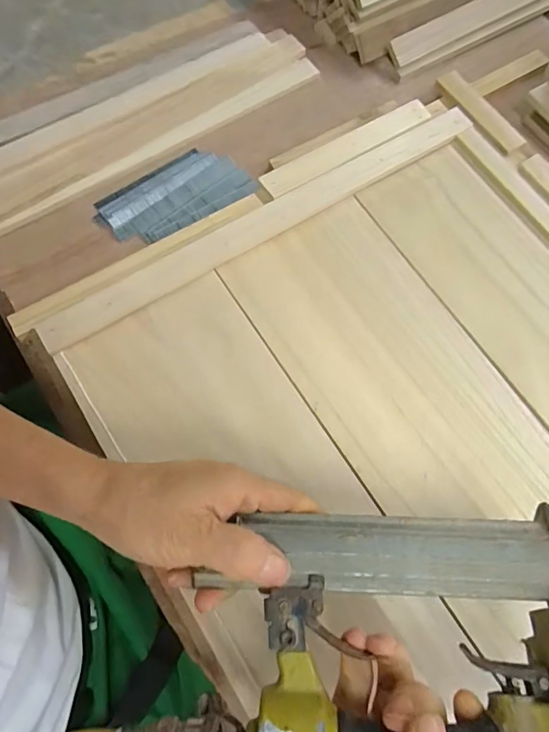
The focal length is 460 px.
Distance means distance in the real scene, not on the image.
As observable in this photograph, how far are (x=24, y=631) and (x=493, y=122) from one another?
1.869 ft

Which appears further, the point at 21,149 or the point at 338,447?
the point at 21,149

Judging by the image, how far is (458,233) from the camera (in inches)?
16.94

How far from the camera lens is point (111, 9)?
531mm

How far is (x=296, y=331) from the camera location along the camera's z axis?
0.40m

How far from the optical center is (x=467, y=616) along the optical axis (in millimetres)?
308

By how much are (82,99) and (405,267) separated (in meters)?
0.36

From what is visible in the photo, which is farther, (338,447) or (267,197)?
(267,197)

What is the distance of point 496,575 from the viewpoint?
0.800ft

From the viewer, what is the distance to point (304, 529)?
0.862ft

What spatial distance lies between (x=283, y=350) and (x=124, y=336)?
0.434ft

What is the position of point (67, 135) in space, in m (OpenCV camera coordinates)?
(-0.197, -0.220, 0.453)

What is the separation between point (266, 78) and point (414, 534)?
465 millimetres

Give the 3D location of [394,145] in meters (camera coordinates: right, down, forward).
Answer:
(0.117, -0.215, 0.453)

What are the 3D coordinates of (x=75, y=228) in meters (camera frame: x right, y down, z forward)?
(-0.182, -0.126, 0.433)

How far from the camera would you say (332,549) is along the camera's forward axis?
251mm

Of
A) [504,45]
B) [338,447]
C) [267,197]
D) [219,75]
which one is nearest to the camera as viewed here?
[338,447]

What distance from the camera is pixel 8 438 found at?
0.27 meters

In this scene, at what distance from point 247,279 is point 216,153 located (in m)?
0.15

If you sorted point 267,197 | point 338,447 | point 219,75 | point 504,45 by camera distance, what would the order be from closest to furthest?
point 338,447 → point 267,197 → point 219,75 → point 504,45

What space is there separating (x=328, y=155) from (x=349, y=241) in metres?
0.09

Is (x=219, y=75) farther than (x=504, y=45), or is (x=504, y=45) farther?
(x=504, y=45)

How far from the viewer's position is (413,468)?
1.180 ft
